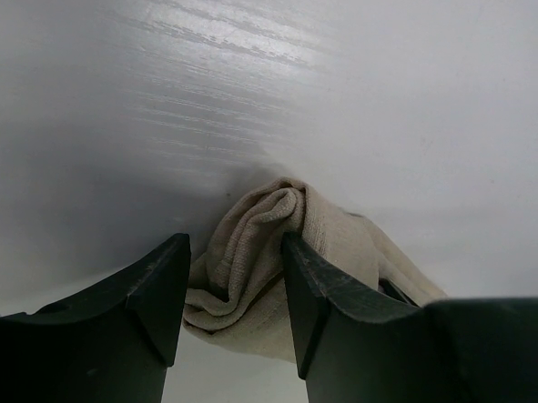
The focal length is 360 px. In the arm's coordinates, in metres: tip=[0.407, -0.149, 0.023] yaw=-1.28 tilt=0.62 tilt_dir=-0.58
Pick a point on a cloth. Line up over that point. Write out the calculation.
Cloth: at (235, 308)
Where the gripper would land: (235, 238)
Gap right in the image ≈ -0.008 m
Gap up in the image ≈ -0.025 m
Image right, in the arm's axes = (cos(yaw), sin(yaw)) = (cos(-1.28), sin(-1.28)) = (0.287, -0.958)
Image up, in the arm's axes = (-sin(yaw), cos(yaw)) = (0.958, 0.287)
Move = gap right · image right + gap up · image up = -0.008 · (0.287, -0.958) + (-0.025) · (0.958, 0.287) = (-0.026, 0.000) m
Target = tip + move = (0.407, -0.149) + (-0.026, 0.000) = (0.381, -0.149) m
Distance to move = √((-0.026)² + 0.000²) = 0.026 m
Lined up before moving (within 0.02 m)? 0.026 ≥ 0.02, so no
